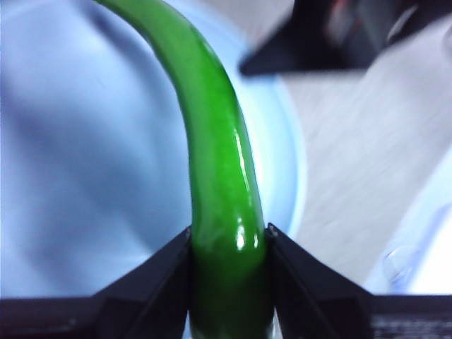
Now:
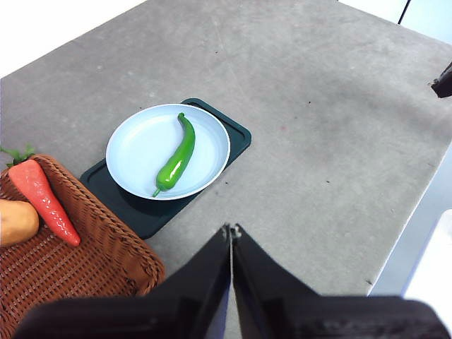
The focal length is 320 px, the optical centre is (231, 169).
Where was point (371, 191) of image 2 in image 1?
[375, 161]
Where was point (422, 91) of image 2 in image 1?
out of view
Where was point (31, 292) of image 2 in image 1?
out of view
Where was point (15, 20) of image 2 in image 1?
out of view
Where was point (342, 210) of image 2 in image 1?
[330, 187]
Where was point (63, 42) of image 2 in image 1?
out of view
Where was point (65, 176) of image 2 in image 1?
out of view
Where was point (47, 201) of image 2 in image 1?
out of view
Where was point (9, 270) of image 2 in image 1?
out of view
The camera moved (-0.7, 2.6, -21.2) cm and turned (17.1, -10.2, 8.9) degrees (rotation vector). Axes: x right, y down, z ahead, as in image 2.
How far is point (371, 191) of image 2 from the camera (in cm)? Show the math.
Match in image 1: (375, 161)
Lens distortion: small
With the camera's turn undone = (375, 161) rotated by (-17.1, 10.2, -8.9) degrees = (460, 232)
Shift in x = 460 − 371 = 89 px
Pixels from centre = 460 − 231 = 229 px
Depth = (focal length × move right − pixels from centre × move ahead) / shift = (320 × (-0.7) − 229 × (-21.2)) / 89 = (-224 − (-4854.8)) / 89 = 4630.8 / 89 = 52.0 cm
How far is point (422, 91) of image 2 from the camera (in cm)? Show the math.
Match in image 1: out of view, so can't triangulate
Depth by eye ≈ 66.0 cm
